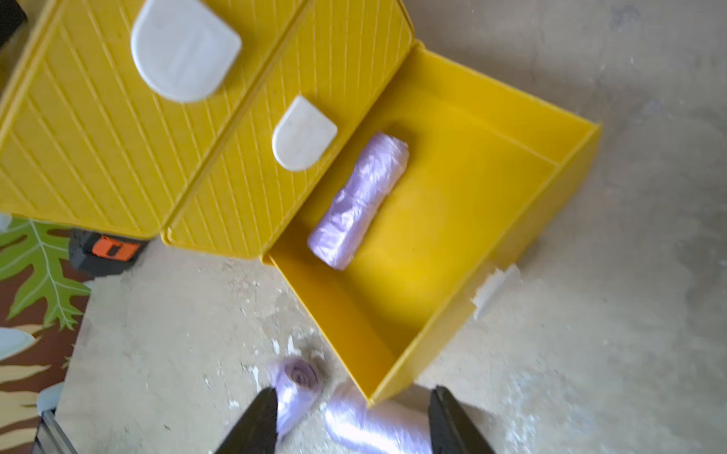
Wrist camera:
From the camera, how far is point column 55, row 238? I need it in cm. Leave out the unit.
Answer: 56.6
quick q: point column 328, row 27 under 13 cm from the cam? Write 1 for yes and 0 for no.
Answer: 0
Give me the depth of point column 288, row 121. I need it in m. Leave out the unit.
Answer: 0.173
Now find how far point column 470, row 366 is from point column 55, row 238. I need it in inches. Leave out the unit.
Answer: 29.5
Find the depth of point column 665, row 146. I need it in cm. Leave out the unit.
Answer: 19.1
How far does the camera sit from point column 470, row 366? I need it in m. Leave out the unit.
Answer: 0.217
